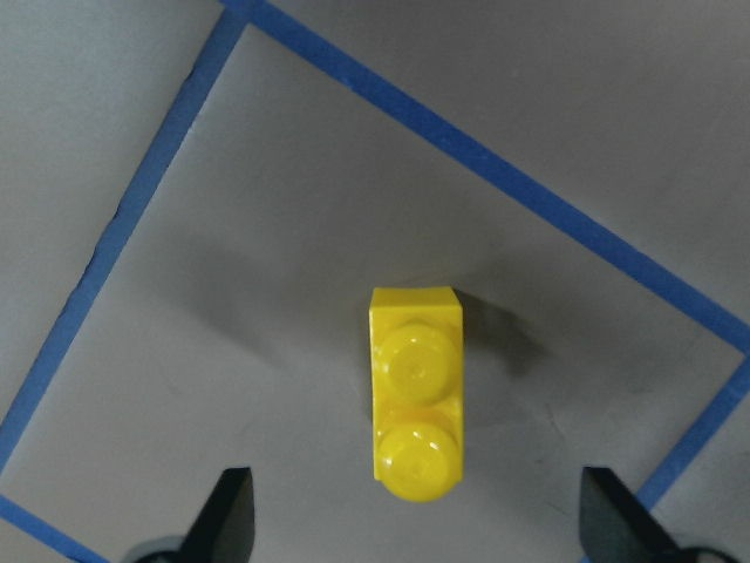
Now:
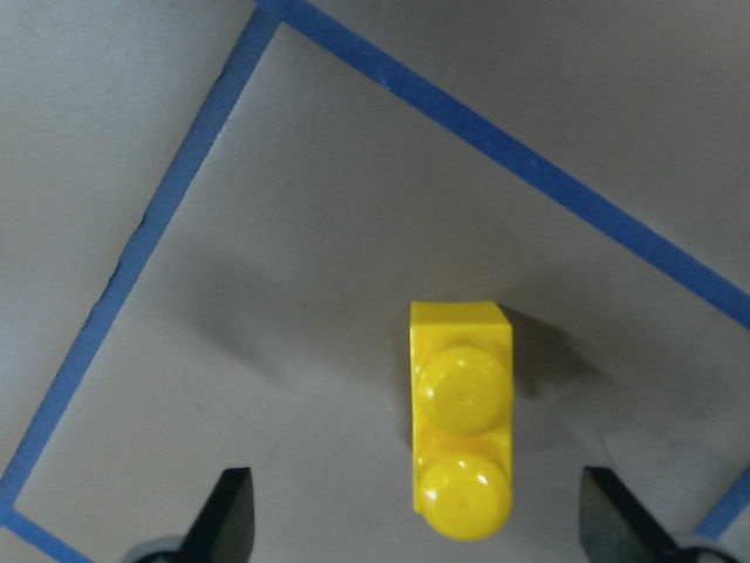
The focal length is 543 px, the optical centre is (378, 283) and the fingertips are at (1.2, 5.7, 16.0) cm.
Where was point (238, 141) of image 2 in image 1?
[208, 136]
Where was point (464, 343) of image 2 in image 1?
[418, 322]
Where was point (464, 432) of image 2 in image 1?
[417, 402]
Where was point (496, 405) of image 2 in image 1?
[445, 377]
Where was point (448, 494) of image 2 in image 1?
[402, 459]
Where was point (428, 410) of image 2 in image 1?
[385, 384]
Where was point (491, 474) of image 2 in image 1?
[442, 441]
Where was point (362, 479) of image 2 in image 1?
[329, 454]
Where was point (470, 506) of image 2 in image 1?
[422, 469]
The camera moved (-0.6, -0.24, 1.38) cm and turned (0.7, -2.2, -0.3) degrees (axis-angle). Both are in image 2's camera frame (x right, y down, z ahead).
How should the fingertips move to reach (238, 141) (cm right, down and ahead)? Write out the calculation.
Same point in image 1: (208, 136)
Lens distortion: small
Corrected for the turn = (208, 136) rotated by (-0.7, 2.2, 0.3) degrees = (232, 144)
Shift in x = 232 − 238 = -6 px, too small to triangulate
Depth by eye ≈ 19.5 cm
Right of the camera = (x − centre x) × depth / focal length = (238 − 378) × 19.5 / 543 = -5.0 cm
Down from the camera = (y − centre y) × depth / focal length = (141 − 283) × 19.5 / 543 = -5.1 cm
From the fingertips = (right, down, depth) − fingertips = (-5.0, -5.1, 19.5) − (1.2, 5.7, 16.0) = (-6.2, -10.8, 3.5) cm
Between the fingers? no
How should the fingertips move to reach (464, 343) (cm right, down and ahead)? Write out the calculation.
Same point in image 1: (418, 322)
Lens distortion: small
Corrected for the turn = (418, 322) rotated by (-0.7, 2.2, 0.3) degrees = (439, 329)
Shift in x = 439 − 464 = -25 px
Pixels from centre = 439 − 378 = 61 px
Depth = (focal length × move right − pixels from centre × move ahead) / shift = (543 × (-0.6) − 61 × 1.38) / (-25) = (-325.8 − 84.18) / (-25) = -409.98 / (-25) = 16.4 cm
Right of the camera = (x − centre x) × depth / focal length = (464 − 378) × 16.4 / 543 = 2.6 cm
Down from the camera = (y − centre y) × depth / focal length = (343 − 283) × 16.4 / 543 = 1.8 cm
From the fingertips = (right, down, depth) − fingertips = (2.6, 1.8, 16.4) − (1.2, 5.7, 16.0) = (1.4, -3.9, 0.4) cm
Between the fingers? no
